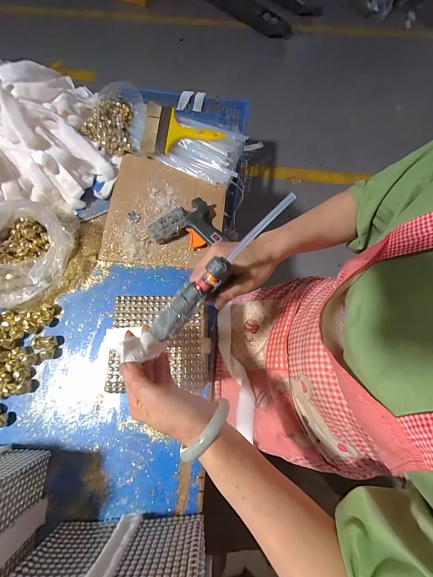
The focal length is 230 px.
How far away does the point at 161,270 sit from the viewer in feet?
1.861

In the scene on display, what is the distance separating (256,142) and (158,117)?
4.085 feet

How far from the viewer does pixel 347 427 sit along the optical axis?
0.335 meters

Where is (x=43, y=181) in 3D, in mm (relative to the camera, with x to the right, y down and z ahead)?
(-415, -258, 557)

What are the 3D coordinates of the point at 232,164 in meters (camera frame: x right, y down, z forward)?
(0.043, -0.339, 0.635)

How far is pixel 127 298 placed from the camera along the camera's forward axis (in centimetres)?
38.7

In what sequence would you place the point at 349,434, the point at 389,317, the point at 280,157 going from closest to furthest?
1. the point at 389,317
2. the point at 349,434
3. the point at 280,157

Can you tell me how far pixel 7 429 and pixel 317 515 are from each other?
1.867ft

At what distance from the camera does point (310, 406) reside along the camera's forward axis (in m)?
0.380

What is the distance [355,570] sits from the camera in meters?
0.212

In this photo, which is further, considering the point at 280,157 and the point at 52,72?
the point at 280,157

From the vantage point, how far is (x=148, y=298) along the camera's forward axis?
38.9 centimetres

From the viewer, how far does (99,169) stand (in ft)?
2.020

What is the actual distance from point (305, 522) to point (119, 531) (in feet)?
1.114

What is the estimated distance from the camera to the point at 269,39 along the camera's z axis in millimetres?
1994

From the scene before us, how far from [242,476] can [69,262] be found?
0.564 meters

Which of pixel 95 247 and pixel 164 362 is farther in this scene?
pixel 95 247

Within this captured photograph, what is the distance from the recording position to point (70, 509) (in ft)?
1.392

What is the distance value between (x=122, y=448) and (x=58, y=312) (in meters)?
0.321

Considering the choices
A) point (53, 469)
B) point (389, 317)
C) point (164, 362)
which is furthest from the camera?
point (53, 469)

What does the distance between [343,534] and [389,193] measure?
0.399 meters

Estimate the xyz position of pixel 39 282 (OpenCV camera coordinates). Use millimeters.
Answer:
(-383, -13, 500)

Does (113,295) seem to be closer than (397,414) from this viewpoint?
No
